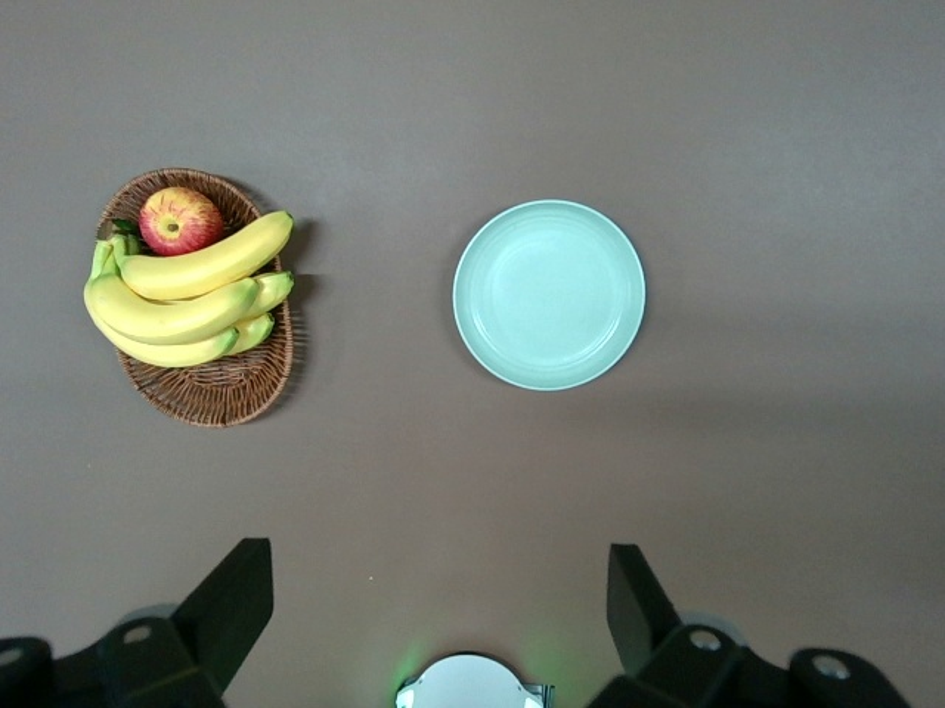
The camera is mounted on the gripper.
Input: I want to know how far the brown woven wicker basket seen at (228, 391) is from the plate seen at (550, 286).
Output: Roughly 385 mm.
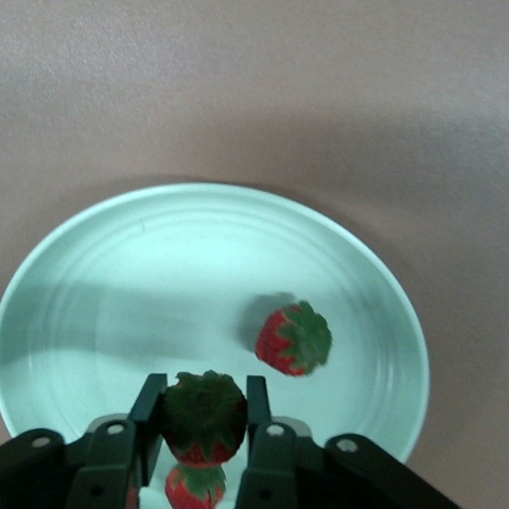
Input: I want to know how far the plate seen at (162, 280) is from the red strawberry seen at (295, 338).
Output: Roughly 67 mm.
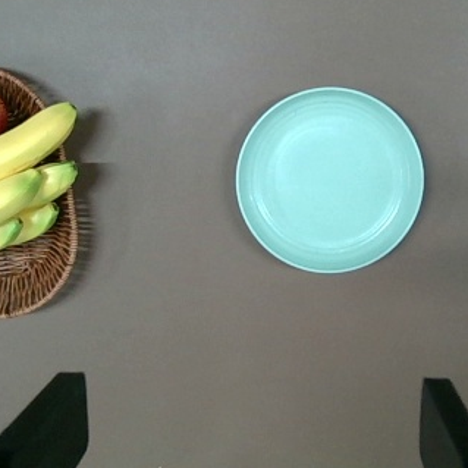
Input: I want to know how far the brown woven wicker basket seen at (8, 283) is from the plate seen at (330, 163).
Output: Roughly 393 mm.
